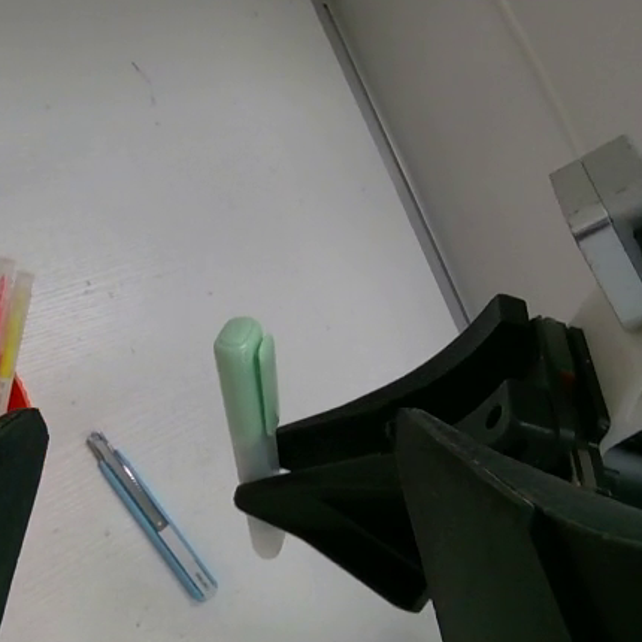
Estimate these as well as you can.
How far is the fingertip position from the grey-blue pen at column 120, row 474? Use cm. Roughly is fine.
about 27 cm
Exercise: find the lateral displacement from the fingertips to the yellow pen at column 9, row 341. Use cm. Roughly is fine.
left: 10 cm
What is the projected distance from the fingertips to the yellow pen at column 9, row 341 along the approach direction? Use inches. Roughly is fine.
about 4 in
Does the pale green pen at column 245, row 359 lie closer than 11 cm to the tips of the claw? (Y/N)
Y
